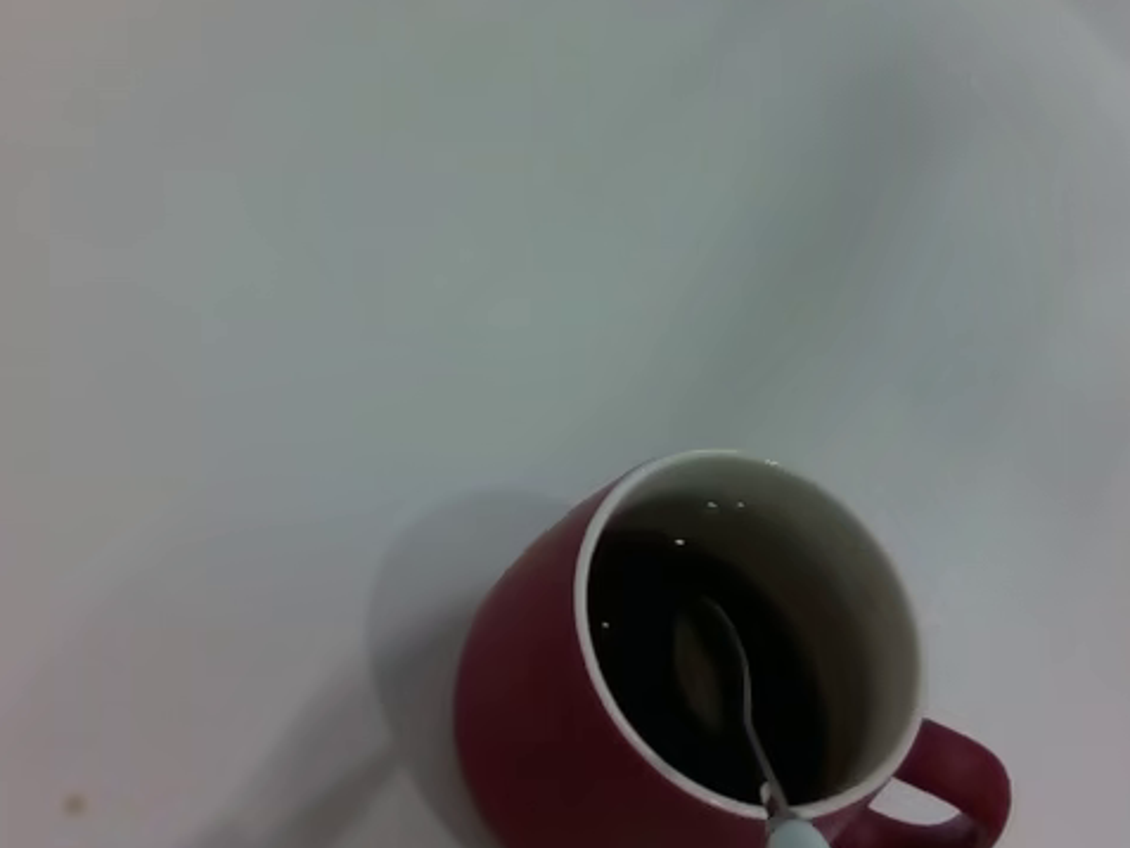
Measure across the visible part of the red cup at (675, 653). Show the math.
True span ≈ 10.2 cm
Edge pixels: (463, 653), (920, 653)
Span in pixels = 920 - 463 = 457 px
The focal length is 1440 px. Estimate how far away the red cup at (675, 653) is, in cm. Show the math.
Depth = focal length · true span / span in pixels = 1440 · 10.2 / 457 = 32.1 cm
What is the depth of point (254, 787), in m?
0.34
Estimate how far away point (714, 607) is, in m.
0.36
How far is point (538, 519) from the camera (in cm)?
39.3
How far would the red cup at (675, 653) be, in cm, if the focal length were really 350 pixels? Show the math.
Depth = focal length · true span / span in pixels = 350 · 10.2 / 457 = 7.8 cm
